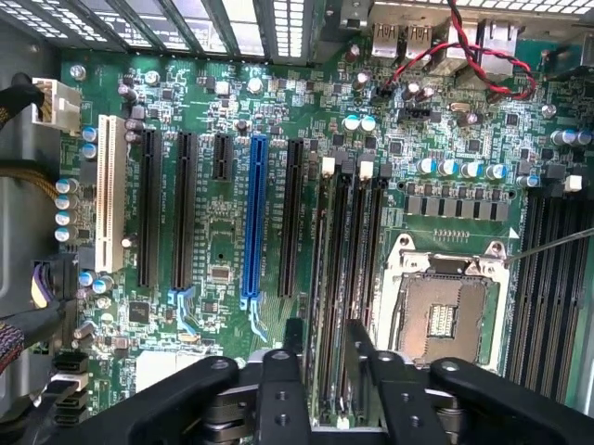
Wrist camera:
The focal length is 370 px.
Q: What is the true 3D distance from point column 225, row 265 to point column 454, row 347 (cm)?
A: About 14.8 centimetres, straight-line.
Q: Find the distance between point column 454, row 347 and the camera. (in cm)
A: I'd estimate 22.2 centimetres.
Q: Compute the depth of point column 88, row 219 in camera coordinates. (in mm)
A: It's roughly 213 millimetres from the lens.
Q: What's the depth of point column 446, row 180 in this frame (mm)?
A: 214 millimetres.
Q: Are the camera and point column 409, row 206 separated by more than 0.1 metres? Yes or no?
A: yes
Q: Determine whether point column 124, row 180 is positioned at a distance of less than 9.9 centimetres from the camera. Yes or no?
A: no
